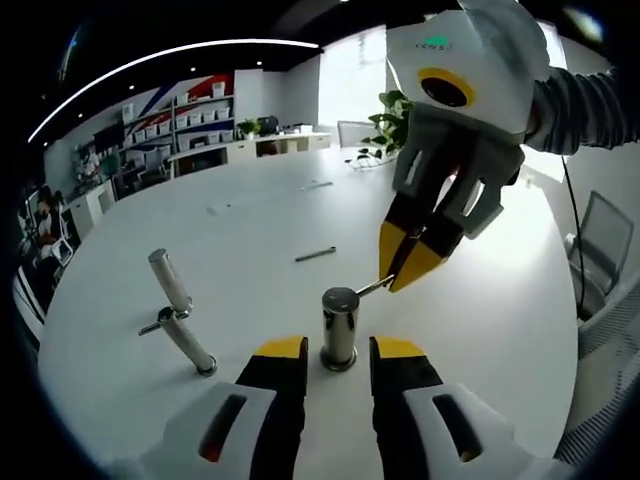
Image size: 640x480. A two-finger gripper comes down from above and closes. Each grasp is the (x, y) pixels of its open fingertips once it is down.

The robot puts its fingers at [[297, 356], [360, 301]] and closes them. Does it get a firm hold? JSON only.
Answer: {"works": true}

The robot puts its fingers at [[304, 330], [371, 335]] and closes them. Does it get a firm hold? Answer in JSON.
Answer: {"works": true}

